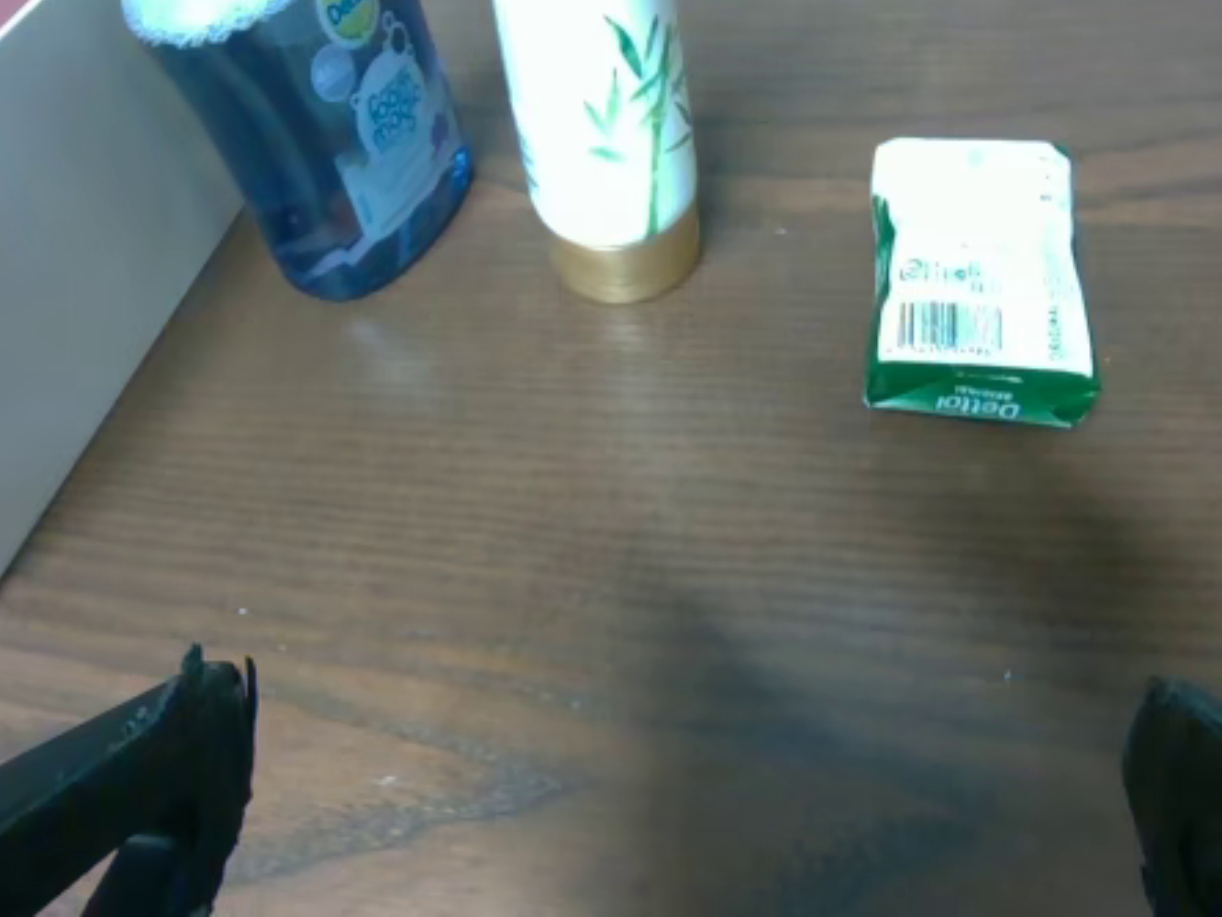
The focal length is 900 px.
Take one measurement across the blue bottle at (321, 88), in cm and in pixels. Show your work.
Real size ≈ 6.9 cm
Edges: (207, 126), (432, 52)
Size in the image = √((432 − 207)² + (126 − 52)²) = 237 px
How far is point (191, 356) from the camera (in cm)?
27.4
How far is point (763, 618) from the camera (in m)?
0.212
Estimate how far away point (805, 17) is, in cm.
35.6
